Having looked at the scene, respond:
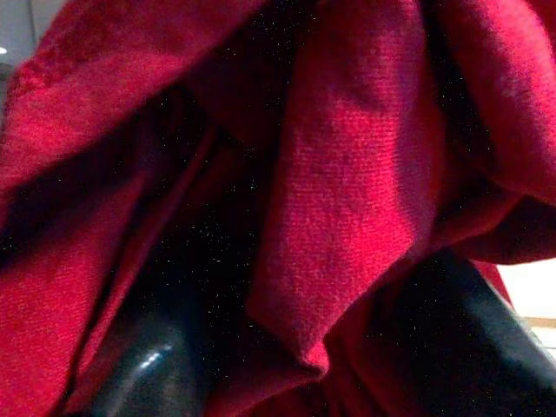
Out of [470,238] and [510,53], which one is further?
[470,238]

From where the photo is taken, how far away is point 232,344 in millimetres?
68

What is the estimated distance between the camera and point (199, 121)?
0.065 metres

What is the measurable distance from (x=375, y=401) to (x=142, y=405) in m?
0.049

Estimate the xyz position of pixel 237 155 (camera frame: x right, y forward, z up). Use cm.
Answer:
(-0.8, 6.7, 1.0)

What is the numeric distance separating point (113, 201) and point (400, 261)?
5.2cm

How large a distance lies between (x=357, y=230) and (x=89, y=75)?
4.6 centimetres

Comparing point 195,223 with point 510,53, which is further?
point 195,223

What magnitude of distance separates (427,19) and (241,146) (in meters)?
0.036

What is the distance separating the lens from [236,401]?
6.5 cm

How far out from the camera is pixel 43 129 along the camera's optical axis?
51 millimetres

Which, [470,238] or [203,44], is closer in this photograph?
[203,44]

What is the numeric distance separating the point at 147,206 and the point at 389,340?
5.7 centimetres

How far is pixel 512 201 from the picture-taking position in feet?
0.201

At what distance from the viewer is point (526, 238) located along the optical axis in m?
0.069

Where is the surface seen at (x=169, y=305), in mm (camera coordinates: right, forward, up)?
(-19, 62, -17)

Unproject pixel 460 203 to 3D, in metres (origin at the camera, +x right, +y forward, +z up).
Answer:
(0.033, 0.065, 0.001)

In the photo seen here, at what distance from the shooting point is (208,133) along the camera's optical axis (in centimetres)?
6.4

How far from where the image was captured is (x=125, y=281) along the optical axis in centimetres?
6.0

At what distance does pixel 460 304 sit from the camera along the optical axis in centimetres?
6.2
